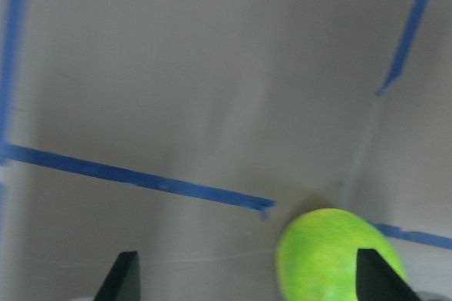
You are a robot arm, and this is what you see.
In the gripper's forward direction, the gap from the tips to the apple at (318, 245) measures 7 cm.
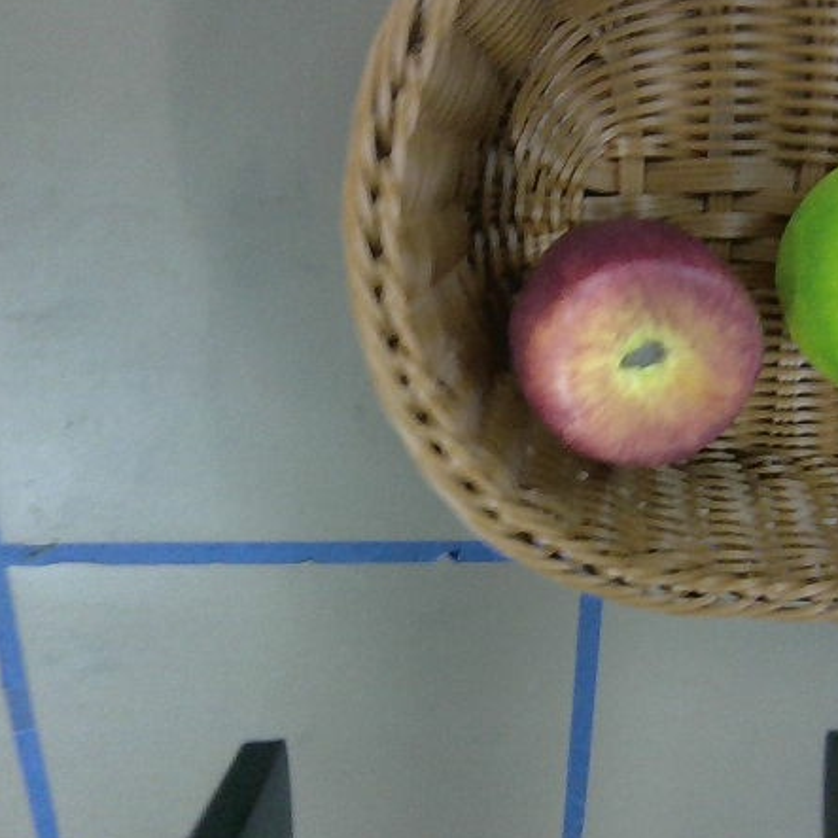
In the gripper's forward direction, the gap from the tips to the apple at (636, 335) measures 10 cm.
